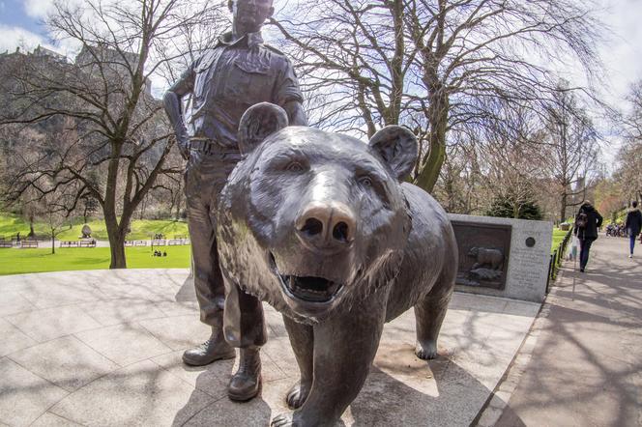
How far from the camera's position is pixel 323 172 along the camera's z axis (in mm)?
1453

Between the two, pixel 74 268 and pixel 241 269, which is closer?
pixel 241 269

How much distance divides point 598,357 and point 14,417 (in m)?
4.87

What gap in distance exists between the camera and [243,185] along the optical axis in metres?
1.58

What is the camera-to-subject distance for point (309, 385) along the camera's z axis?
227 cm

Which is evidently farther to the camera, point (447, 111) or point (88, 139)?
point (88, 139)

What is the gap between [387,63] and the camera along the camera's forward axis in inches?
393

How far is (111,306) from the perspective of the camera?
4180 millimetres

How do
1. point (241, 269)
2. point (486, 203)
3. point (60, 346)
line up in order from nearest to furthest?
point (241, 269) < point (60, 346) < point (486, 203)

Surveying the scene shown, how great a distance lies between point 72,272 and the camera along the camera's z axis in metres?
5.55

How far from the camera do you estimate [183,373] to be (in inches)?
112

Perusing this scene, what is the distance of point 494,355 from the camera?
3783 millimetres

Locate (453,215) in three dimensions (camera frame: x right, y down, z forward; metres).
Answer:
(2.39, 0.04, 7.37)

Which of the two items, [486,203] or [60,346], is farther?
[486,203]

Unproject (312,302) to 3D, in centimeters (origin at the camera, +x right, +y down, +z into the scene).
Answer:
(-3, 30, 137)

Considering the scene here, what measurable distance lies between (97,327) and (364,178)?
3.13 meters

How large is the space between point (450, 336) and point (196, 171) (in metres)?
3.08

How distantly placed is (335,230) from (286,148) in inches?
18.8

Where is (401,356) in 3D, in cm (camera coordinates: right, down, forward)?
(69, 122, 348)

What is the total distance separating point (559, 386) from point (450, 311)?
7.15 feet

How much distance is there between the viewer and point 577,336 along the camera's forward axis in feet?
15.9

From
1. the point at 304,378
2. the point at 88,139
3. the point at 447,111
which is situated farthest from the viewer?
the point at 88,139

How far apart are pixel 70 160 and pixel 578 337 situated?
49.8 feet
